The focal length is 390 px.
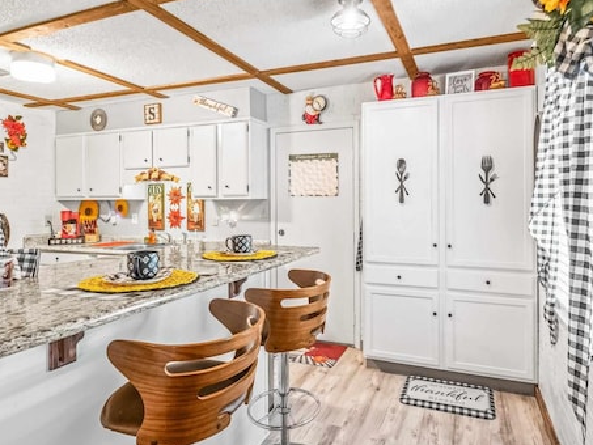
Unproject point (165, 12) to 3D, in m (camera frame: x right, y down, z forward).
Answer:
(-0.74, -1.20, 2.22)

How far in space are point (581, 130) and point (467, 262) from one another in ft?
5.35

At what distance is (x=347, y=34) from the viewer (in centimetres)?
213

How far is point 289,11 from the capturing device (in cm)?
218

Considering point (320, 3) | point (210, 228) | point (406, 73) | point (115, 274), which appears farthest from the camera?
point (210, 228)

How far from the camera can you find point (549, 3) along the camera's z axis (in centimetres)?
81

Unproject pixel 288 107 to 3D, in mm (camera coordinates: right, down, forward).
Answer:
(-69, -1153, 3870)

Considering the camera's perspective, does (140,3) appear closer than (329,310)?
Yes

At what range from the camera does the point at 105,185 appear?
4408 mm

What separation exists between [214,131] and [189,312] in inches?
98.0

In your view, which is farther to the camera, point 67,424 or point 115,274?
point 115,274

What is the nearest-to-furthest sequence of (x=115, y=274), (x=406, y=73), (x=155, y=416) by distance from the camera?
(x=155, y=416), (x=115, y=274), (x=406, y=73)

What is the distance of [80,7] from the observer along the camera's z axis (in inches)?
86.3

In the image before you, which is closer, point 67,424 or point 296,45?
point 67,424

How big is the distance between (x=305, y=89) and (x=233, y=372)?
3158 millimetres

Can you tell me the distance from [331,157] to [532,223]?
198 cm

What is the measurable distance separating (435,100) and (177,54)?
1943 mm

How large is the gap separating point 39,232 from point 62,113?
139 centimetres

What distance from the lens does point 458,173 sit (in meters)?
2.82

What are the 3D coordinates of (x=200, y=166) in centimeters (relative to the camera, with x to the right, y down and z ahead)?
(-94, -56, 393)

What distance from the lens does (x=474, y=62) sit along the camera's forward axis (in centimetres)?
293

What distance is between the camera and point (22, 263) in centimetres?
149

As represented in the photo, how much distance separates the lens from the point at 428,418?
245cm
